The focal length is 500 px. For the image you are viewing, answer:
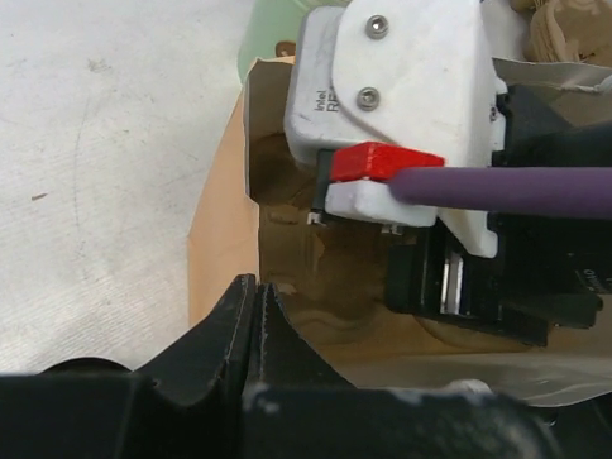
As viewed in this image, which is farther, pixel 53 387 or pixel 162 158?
pixel 162 158

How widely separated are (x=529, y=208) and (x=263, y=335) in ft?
0.173

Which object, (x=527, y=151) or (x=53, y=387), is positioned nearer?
(x=53, y=387)

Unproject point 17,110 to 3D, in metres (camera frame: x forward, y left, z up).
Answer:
(0.397, 0.241, 0.099)

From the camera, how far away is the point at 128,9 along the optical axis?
45.4 centimetres

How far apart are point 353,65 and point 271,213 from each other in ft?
0.563

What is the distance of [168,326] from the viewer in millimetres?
388

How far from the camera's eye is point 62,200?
0.389 meters

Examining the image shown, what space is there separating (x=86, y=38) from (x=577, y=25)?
1.674 feet

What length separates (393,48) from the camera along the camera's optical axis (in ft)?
0.372

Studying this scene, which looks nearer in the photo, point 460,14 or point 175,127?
point 460,14

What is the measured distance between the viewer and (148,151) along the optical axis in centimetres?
42.2

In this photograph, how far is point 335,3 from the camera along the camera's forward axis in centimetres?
33.1

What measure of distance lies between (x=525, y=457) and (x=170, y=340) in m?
0.381

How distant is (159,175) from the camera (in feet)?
1.377

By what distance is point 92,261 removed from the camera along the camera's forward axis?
1.260ft

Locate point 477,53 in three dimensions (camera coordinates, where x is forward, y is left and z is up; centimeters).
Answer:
(11.4, -3.8, 3.9)

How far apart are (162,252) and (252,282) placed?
283 mm

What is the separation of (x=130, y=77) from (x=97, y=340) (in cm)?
23.1

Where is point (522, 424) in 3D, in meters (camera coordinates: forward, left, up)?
(0.033, -0.014, -0.013)

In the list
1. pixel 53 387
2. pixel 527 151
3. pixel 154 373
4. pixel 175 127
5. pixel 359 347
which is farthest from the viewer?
pixel 175 127

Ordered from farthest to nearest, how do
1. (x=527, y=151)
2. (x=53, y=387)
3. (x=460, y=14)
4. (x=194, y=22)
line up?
(x=194, y=22) → (x=527, y=151) → (x=460, y=14) → (x=53, y=387)

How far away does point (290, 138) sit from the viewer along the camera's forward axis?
0.376 ft
